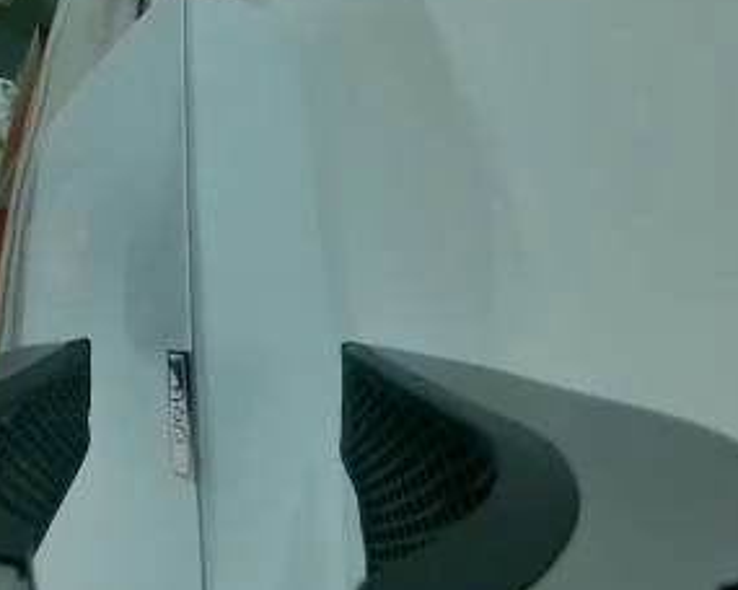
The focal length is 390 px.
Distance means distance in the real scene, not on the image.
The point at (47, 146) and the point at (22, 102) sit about 28.6 cm from each other.
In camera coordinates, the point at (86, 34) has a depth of 25.7 cm.
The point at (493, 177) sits 17.2 cm from the camera.
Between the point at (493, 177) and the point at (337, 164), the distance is 8.5 cm.
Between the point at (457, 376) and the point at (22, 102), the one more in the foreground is the point at (457, 376).
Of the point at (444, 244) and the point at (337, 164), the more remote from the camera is the point at (337, 164).
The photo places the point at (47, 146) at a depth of 22.0 cm.
